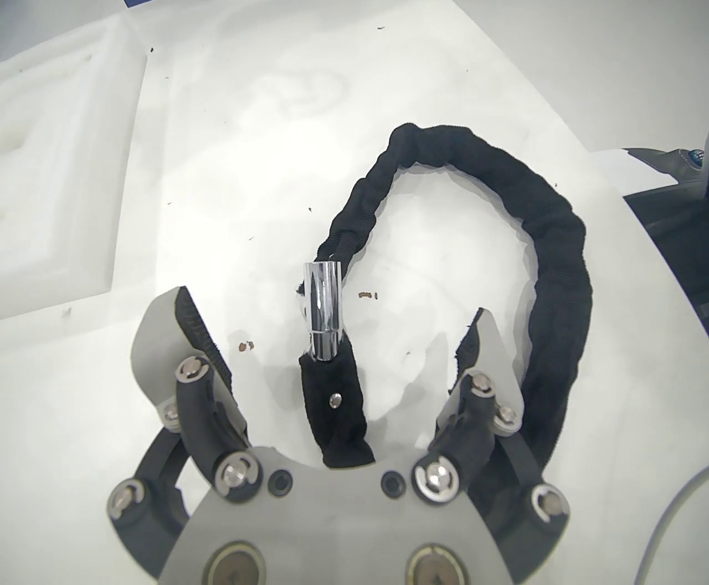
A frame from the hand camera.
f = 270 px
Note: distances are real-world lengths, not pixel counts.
Let me check the distance from pixel x=230, y=298 to pixel x=234, y=381. Roughly is fine.

About 5 centimetres.

Of pixel x=424, y=493 and pixel x=230, y=298, which is a longer way from the camera?

I'd go with pixel x=230, y=298.

what depth is pixel x=234, y=381 at
Roughly is fine.

Around 15 centimetres.

Compared with pixel x=435, y=32, is pixel x=148, y=150 closer to the camera? Write 1 for yes and 0 for no.

1

What's the depth to pixel x=288, y=484? Roughly is fine.

Looks like 6 centimetres.

How far from the camera would you say pixel x=615, y=322 is? Roughly is fine.

I'd estimate 15 centimetres.

